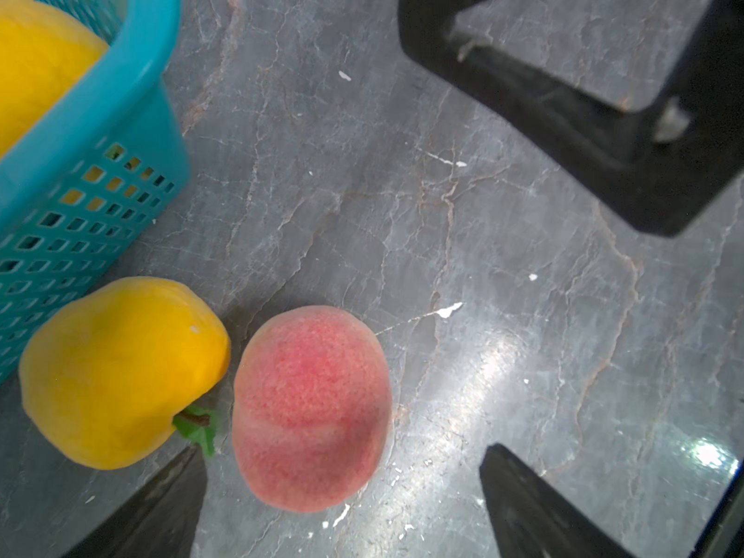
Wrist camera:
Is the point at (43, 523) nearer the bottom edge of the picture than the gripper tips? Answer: yes
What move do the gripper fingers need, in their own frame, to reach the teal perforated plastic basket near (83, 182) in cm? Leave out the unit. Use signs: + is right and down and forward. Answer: -9.3, -6.7, 5.3
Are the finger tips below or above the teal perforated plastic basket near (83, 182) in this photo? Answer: below
